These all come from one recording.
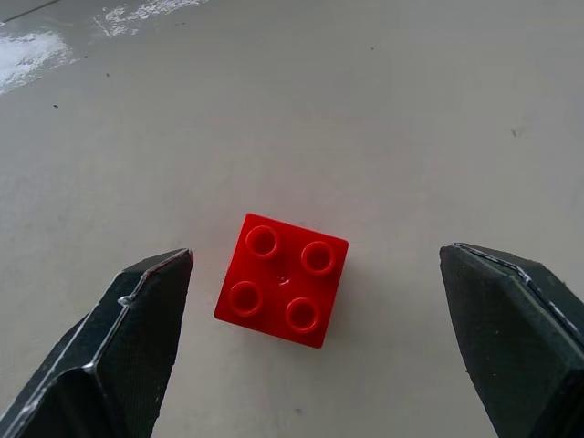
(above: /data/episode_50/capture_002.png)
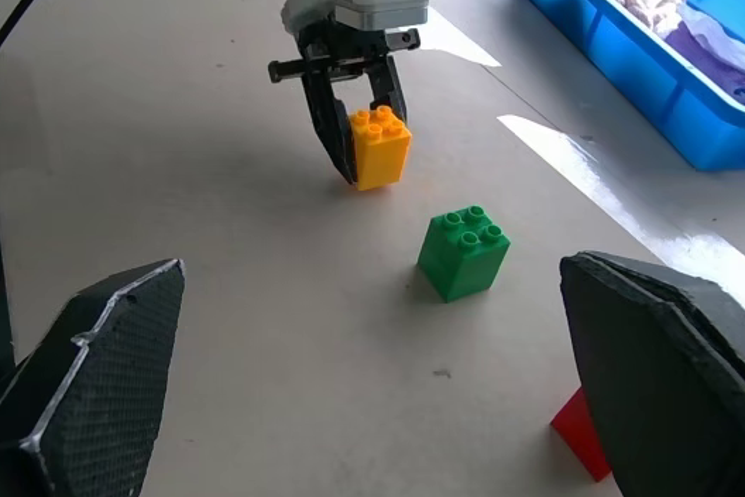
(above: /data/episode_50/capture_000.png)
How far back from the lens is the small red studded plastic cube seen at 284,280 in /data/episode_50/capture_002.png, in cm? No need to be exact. 10 centimetres
